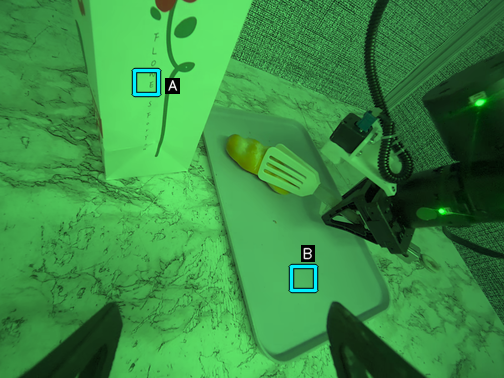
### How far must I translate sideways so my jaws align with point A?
6.3cm left

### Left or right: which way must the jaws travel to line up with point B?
Right

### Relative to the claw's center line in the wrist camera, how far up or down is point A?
8.6cm up

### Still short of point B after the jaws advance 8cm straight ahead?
Yes

